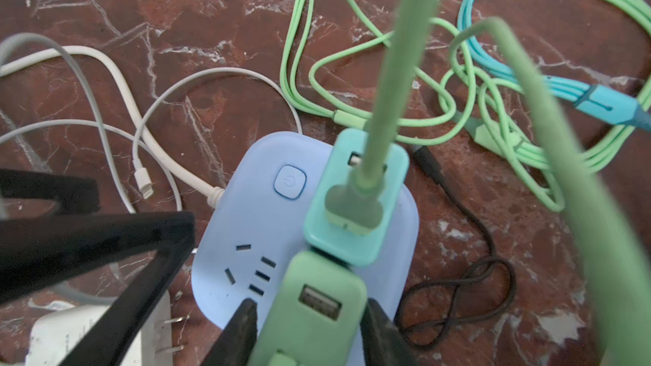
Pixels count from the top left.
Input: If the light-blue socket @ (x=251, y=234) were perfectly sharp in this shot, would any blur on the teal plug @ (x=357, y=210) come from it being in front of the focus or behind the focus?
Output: In front of the focus
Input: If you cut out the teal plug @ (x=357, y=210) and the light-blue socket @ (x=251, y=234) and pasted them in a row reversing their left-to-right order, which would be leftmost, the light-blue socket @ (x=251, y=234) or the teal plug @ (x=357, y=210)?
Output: The teal plug
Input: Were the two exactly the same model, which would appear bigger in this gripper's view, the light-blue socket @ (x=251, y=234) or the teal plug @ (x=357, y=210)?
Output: The teal plug
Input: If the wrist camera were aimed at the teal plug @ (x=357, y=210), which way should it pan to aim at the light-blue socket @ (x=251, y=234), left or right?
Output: Left
